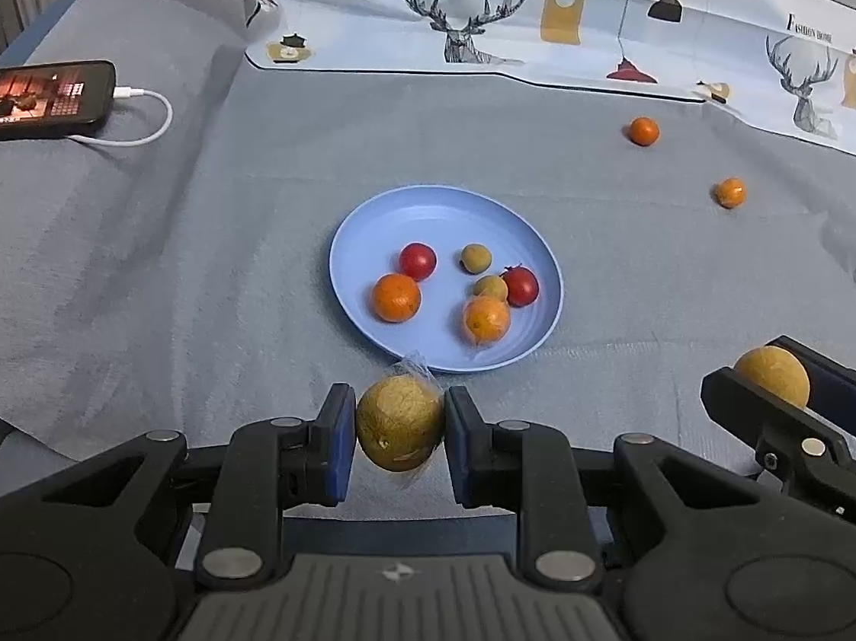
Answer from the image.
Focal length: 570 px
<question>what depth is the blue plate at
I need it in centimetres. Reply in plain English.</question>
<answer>Measured from the camera, the blue plate is 51 cm away.</answer>
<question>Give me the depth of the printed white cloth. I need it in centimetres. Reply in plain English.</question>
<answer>The printed white cloth is at a depth of 74 cm.</answer>
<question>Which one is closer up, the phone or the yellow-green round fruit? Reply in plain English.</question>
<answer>From the camera's viewpoint, the closer of the phone and the yellow-green round fruit is the yellow-green round fruit.</answer>
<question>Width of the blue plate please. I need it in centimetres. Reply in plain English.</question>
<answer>The estimated width of the blue plate is 20 cm.</answer>
